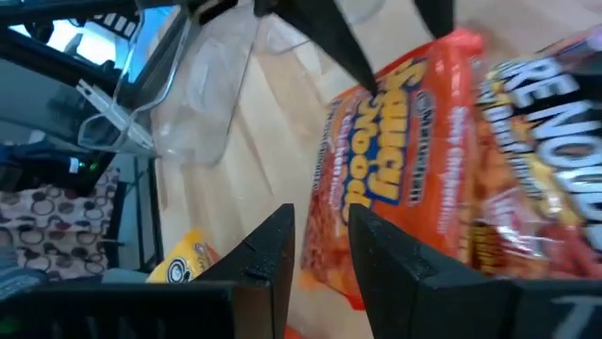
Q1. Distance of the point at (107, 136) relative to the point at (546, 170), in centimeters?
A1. 51.8 cm.

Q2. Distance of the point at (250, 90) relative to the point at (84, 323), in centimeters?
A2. 33.2 cm.

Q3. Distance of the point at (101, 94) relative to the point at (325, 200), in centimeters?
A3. 43.2 cm.

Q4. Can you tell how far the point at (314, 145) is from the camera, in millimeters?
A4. 260 mm.

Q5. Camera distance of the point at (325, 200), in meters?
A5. 0.187 m.

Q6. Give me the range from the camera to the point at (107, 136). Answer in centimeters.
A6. 46.2 cm.

